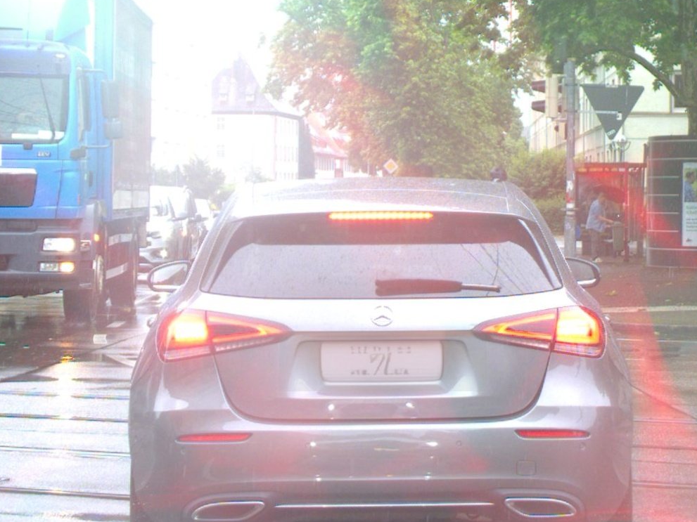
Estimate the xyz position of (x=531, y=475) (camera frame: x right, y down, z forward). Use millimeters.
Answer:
(592, 690, 7801)

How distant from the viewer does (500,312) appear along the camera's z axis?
26.0ft

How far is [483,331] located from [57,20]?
18.9 m

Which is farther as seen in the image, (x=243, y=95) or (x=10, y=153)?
(x=10, y=153)

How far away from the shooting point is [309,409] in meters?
7.92

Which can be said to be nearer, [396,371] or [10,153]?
[396,371]

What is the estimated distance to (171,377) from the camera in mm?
7933

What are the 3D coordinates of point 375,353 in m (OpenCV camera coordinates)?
(0.09, 0.30, 7.92)

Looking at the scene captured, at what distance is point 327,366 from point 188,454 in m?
0.53

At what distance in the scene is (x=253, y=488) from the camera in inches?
310

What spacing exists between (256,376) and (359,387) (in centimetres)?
35

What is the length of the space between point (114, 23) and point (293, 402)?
1968 centimetres

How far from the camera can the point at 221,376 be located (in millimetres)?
7897

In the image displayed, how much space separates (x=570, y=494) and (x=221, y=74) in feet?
5.80

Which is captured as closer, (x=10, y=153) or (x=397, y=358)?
(x=397, y=358)

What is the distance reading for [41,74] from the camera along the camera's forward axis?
25.0m

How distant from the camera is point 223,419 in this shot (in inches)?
310

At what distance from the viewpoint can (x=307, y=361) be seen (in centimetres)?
790

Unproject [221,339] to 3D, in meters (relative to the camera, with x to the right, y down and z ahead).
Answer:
(-0.41, 0.25, 7.82)

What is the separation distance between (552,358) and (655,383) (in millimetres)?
348

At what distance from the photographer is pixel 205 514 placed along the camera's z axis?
7851mm
